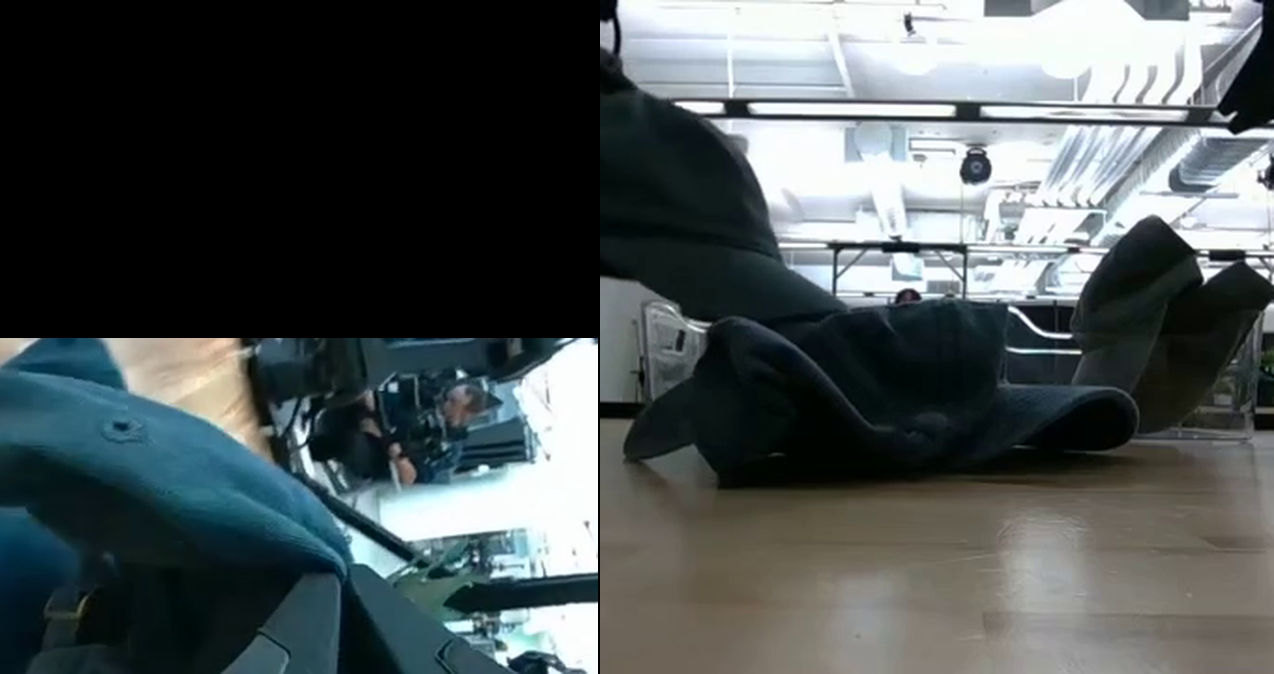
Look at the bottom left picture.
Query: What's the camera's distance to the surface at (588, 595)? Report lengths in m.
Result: 0.758 m
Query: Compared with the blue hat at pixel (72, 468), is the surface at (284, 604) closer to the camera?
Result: yes
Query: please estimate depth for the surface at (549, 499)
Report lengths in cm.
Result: 442.5 cm
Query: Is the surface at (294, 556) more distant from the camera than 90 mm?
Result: yes
